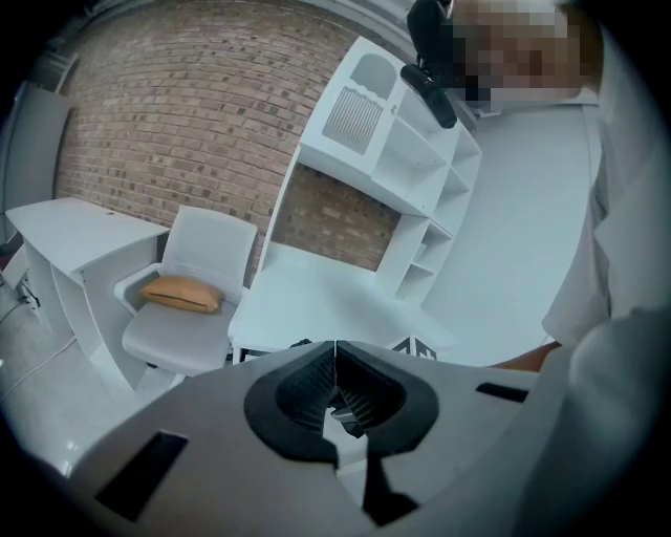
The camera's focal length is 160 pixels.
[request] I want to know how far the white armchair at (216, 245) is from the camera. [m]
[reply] Roughly 0.672 m
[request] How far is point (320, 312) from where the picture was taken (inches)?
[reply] Roughly 19.7 in
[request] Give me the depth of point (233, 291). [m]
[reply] Roughly 0.720 m
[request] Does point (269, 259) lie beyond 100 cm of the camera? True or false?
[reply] False
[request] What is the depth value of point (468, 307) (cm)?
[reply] Roughly 84.5 cm
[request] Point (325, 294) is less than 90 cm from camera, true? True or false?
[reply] True
